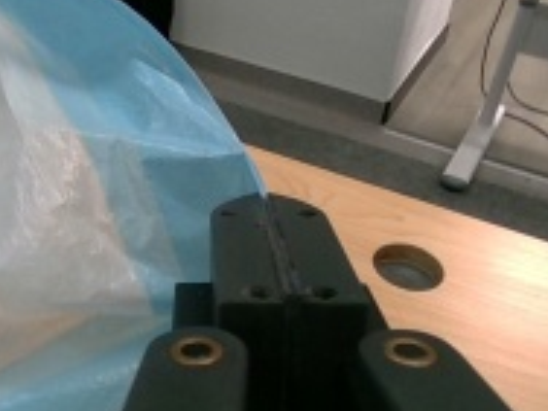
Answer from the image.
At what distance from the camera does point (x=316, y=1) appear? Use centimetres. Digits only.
180.7
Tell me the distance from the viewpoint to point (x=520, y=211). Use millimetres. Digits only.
1654
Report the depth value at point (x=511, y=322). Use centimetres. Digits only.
42.5
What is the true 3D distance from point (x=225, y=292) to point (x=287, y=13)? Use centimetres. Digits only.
186.5
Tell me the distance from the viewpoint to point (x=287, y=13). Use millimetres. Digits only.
1855
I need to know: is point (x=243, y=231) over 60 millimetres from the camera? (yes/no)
yes
